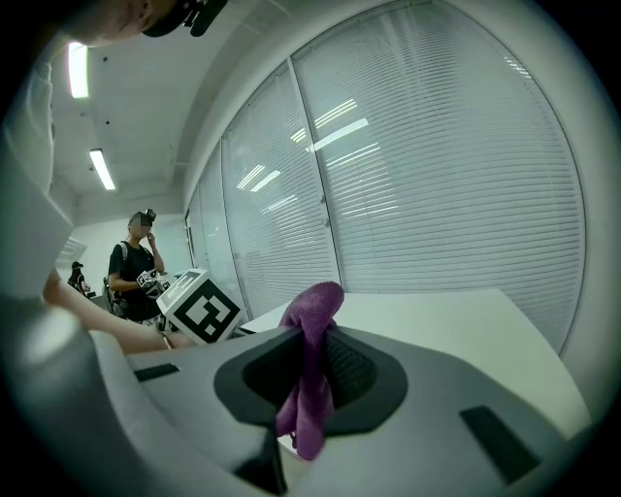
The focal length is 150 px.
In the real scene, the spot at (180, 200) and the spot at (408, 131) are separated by 484 cm, point to point.
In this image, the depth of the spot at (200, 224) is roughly 202 cm.
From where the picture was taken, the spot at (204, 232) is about 191 cm away.
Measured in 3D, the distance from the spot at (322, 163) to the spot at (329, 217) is 26 cm.
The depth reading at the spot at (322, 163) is 61 cm.
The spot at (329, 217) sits 63 cm from the camera.
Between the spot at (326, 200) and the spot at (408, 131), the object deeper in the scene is the spot at (326, 200).
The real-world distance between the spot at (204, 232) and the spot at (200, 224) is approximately 27 cm.
